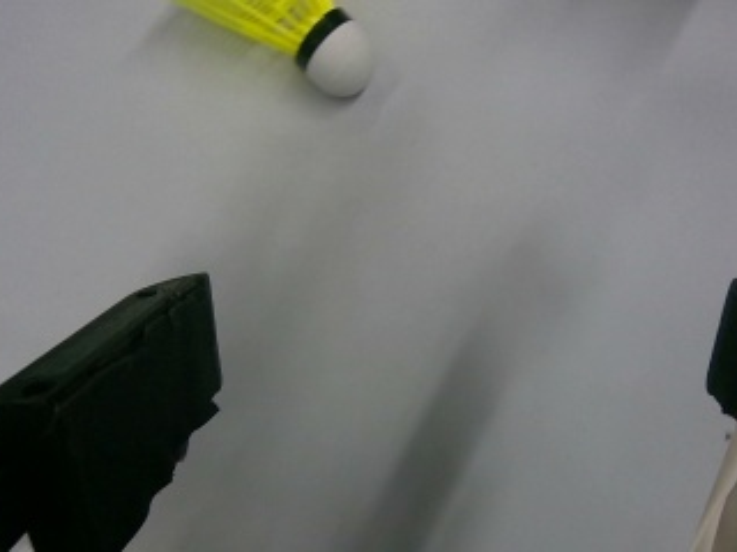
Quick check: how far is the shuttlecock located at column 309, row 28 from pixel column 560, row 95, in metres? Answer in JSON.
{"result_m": 0.101}
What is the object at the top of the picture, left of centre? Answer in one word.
Shuttlecock
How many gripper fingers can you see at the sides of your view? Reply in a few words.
Two gripper fingers
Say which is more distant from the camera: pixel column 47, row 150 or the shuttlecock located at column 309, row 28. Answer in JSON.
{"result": "pixel column 47, row 150"}
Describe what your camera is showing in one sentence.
A yellow shuttlecock with a white tip and a black band lies on a pale grey surface, with dark gripper fingers at the left and right edges.
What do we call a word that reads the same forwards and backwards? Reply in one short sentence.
It is called a palindrome.
